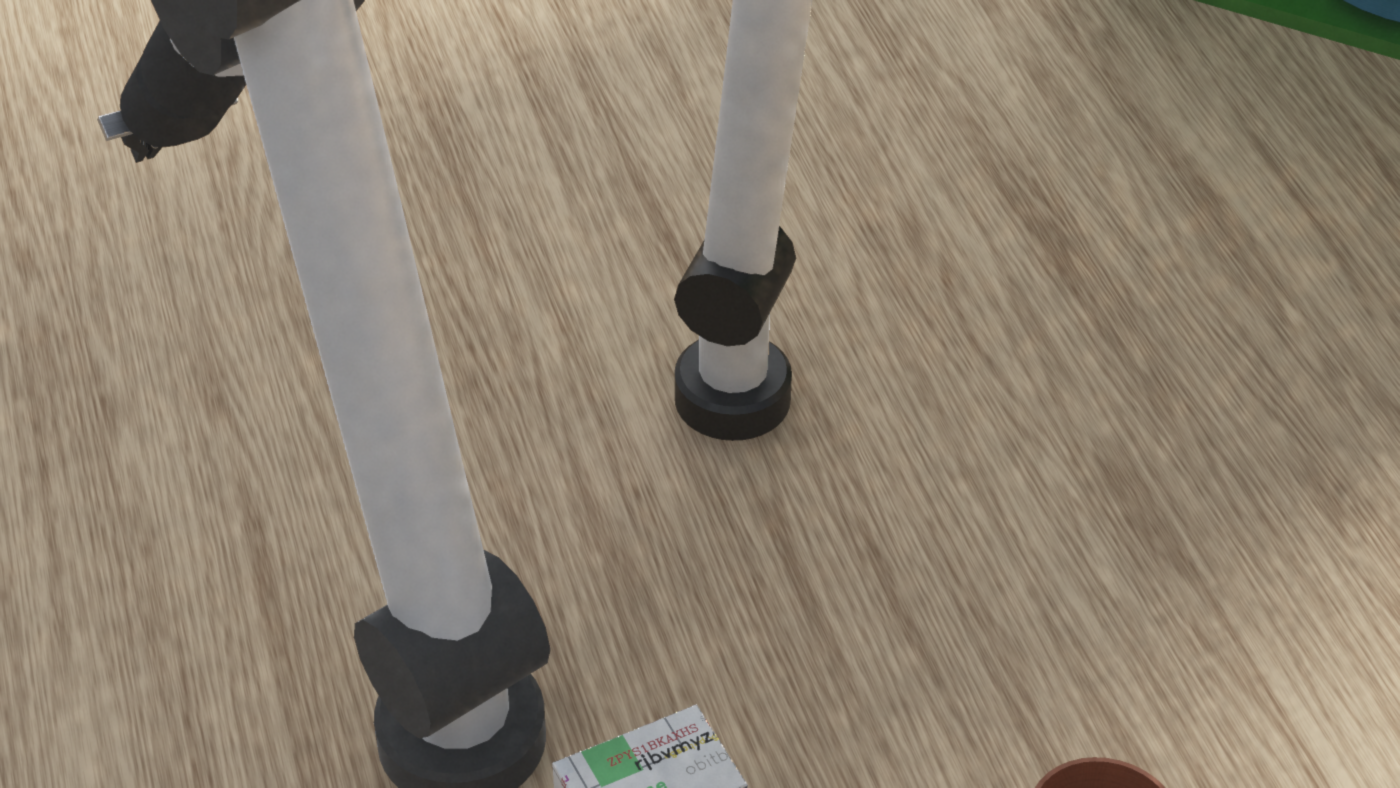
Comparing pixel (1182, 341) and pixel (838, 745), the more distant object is pixel (1182, 341).
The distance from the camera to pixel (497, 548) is 5.4 feet.
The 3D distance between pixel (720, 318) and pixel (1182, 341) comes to 1.3 feet.
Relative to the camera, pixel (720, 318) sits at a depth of 5.3 feet.
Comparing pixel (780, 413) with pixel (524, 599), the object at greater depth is pixel (780, 413).
